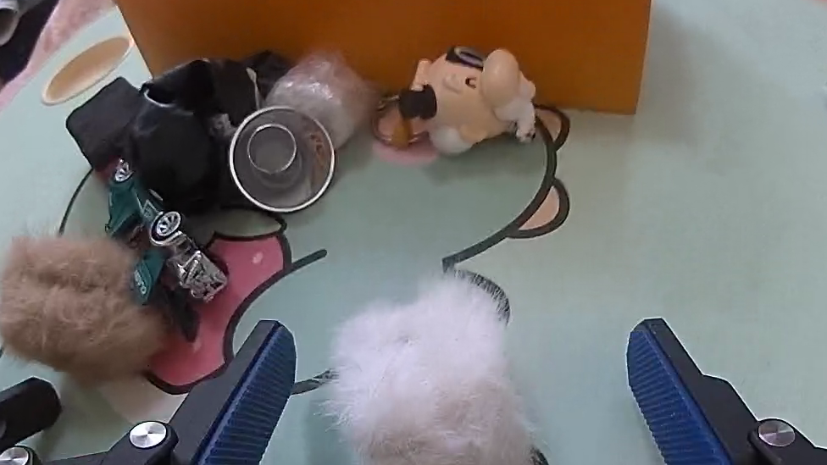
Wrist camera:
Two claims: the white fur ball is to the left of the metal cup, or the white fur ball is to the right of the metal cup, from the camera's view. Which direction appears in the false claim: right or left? left
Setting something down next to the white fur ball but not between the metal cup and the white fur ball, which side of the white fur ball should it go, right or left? right
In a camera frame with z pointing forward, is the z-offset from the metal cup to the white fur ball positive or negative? negative
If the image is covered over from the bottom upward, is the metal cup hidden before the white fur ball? no
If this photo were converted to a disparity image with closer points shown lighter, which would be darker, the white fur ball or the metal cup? the metal cup
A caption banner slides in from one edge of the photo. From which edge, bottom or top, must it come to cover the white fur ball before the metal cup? bottom
